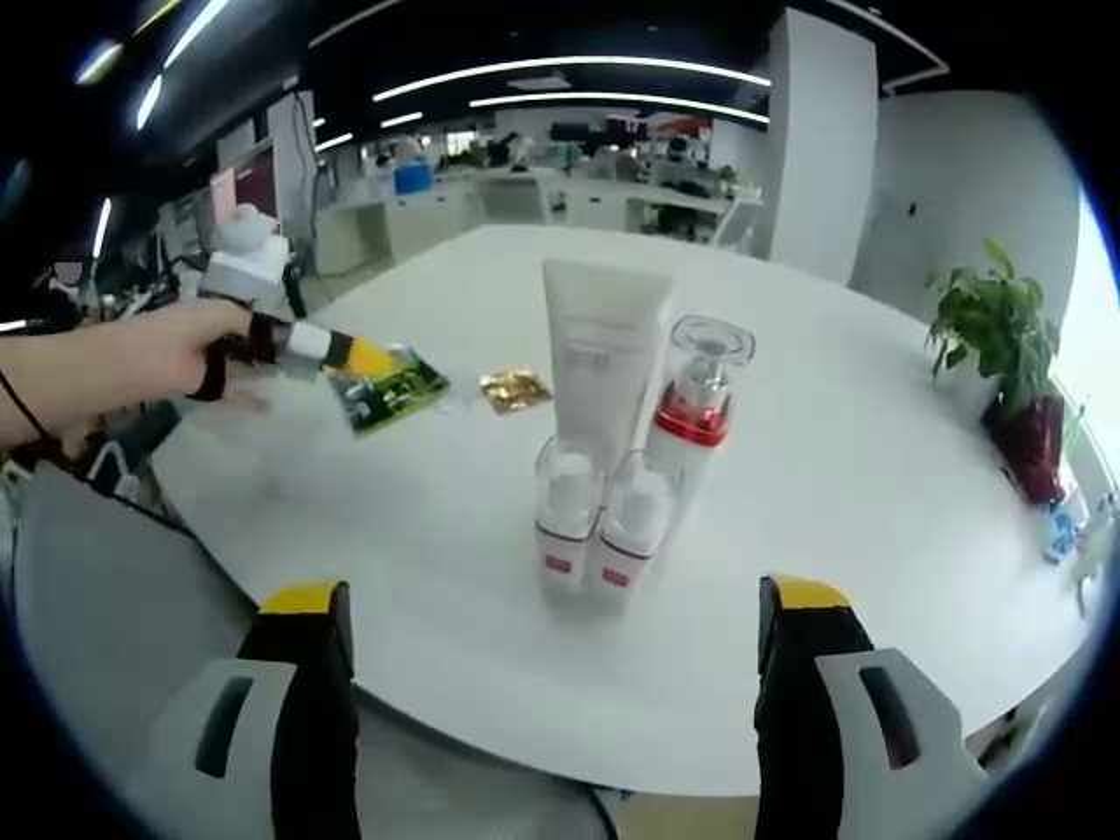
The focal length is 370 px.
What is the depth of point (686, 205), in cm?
203.1
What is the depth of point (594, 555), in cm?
17.9
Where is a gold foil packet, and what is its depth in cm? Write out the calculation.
Position in the image: (518, 389)
Edge pixels: (486, 396), (542, 382)
Apparent size = √((542 − 486)² + (396 − 382)²) = 58 px
True size ≈ 6.3 cm
Depth = focal length × true size / apparent size = 370 × 6.3 / 58 = 40.2 cm
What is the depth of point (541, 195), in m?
1.729
